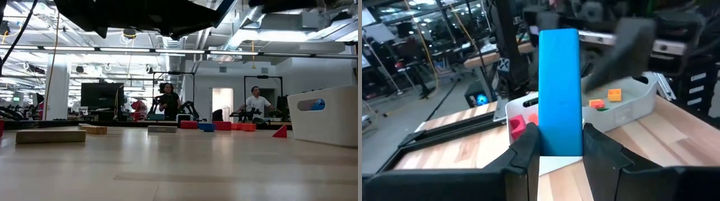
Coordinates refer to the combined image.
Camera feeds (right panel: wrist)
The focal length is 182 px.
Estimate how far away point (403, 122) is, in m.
3.058
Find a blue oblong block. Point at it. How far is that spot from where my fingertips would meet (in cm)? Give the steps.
Where the fingertips would meet: at (559, 133), depth ≈ 11.0 cm
Blue oblong block: at (559, 88), depth ≈ 10.5 cm
Forward = object depth − fingertip depth = 10.5 − 11.0 = -0.5 cm
Right of the fingertips ≈ -0.1 cm
Down from the fingertips ≈ -2.7 cm
Distance = √(forward² + right² + down²) = √((-0.5)² + (-0.1)² + (-2.7)²) = 2.7 cm
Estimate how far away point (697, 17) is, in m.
0.148
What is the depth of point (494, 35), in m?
0.436
